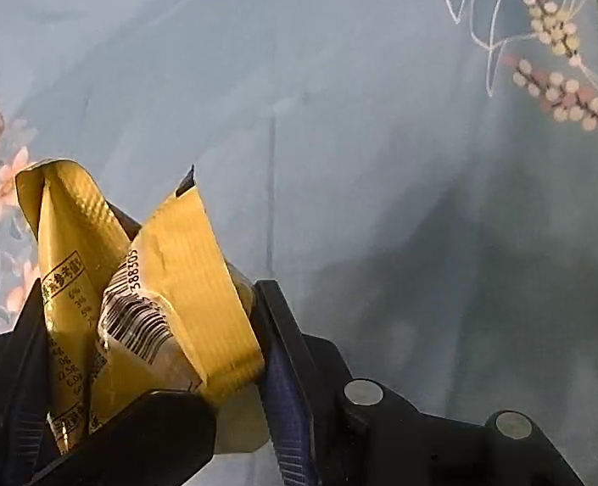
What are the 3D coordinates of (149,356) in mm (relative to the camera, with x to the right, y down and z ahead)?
(-26, 21, 92)

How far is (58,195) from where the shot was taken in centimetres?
9.2

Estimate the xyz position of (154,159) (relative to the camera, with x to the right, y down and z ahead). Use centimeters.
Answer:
(-11.6, -6.7, 40.8)

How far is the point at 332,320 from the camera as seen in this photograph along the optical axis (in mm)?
261

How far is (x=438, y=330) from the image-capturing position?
22.5 centimetres

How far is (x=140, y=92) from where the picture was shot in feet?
1.529

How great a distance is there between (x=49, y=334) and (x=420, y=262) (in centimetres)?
18.6

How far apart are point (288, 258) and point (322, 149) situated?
6.9 cm

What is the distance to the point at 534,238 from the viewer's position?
0.707ft

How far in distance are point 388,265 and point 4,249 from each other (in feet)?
1.419

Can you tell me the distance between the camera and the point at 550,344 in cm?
19.4

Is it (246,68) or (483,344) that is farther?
(246,68)

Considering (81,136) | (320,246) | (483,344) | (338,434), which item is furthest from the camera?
(81,136)

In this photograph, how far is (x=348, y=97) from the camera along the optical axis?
315mm

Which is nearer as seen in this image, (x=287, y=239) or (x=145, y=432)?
(x=145, y=432)

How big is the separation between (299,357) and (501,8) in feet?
0.828

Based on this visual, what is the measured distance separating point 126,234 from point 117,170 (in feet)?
1.179

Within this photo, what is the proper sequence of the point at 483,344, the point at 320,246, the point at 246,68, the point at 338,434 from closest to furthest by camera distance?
the point at 338,434 → the point at 483,344 → the point at 320,246 → the point at 246,68

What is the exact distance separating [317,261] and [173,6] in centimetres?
37.0

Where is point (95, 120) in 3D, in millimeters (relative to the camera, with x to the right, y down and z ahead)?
(-208, -125, 498)

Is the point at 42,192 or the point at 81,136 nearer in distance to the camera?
the point at 42,192

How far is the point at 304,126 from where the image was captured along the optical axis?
0.328 meters

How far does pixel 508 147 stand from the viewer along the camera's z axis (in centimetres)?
23.9
